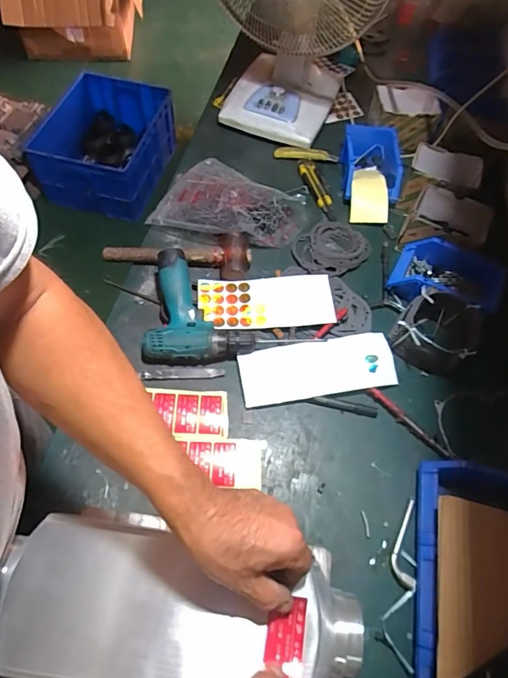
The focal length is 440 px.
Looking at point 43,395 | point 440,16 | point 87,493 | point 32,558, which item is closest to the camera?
point 43,395

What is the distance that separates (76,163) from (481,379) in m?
1.51

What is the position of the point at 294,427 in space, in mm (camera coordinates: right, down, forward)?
(66, 142, 712)

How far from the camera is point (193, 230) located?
872mm

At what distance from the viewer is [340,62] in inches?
46.55

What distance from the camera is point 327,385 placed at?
729 mm

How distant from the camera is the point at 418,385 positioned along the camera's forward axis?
2.488 ft

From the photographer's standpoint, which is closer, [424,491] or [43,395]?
[43,395]

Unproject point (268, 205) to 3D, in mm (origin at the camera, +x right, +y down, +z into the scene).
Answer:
(29, -264, 853)

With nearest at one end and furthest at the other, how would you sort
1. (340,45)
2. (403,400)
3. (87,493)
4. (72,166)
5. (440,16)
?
(87,493)
(403,400)
(340,45)
(440,16)
(72,166)

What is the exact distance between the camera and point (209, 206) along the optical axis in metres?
0.85

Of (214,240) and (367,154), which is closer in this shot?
(214,240)

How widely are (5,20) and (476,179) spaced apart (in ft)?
7.57

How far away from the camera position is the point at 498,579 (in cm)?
54.6

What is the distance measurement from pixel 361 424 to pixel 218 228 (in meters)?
0.45

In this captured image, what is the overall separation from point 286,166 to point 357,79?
0.40 metres

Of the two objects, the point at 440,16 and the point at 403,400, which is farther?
the point at 440,16

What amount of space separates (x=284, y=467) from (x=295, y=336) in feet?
0.74

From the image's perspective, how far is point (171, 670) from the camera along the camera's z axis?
398mm

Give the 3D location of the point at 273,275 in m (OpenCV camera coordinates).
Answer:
(0.038, -0.123, 0.836)

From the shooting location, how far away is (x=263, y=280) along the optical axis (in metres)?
0.82

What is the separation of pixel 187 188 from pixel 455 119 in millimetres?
546

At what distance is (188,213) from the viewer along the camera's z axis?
85.8cm
